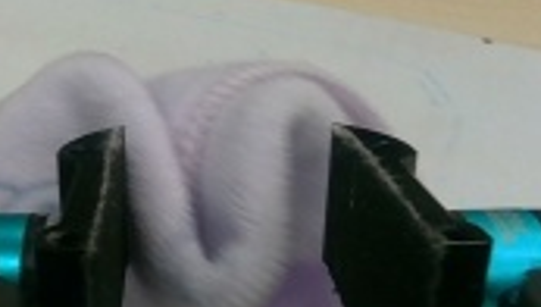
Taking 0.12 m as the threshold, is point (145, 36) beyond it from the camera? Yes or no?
Yes.

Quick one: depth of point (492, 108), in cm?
27.1 cm or so.

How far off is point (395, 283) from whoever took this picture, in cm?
8.5 cm from the camera.

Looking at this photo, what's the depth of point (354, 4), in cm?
Somewhere near 34.3 cm.

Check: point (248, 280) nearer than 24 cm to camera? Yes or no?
Yes.

